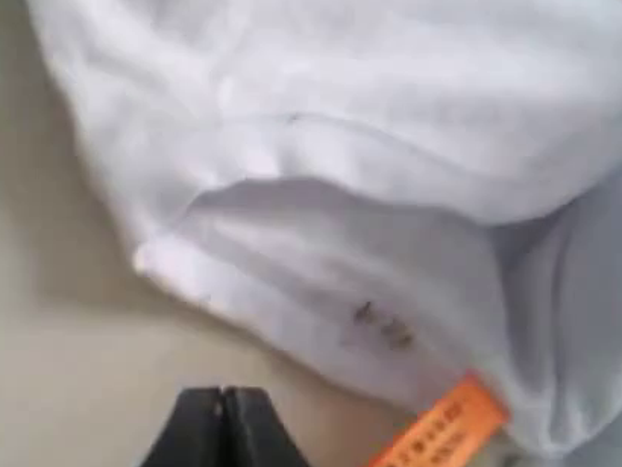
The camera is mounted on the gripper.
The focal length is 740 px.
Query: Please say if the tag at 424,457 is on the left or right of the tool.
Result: Right.
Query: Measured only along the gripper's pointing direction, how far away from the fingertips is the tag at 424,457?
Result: 4 cm.
